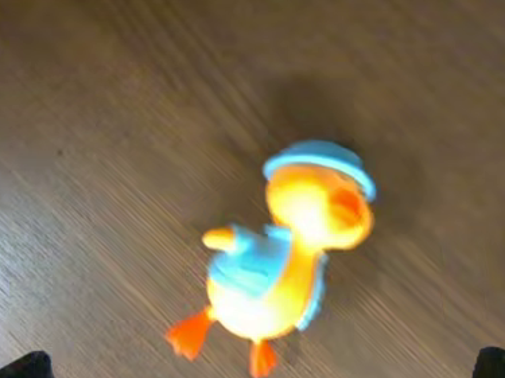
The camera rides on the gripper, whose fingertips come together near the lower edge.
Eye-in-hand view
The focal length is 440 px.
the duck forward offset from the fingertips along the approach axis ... 0.10 meters
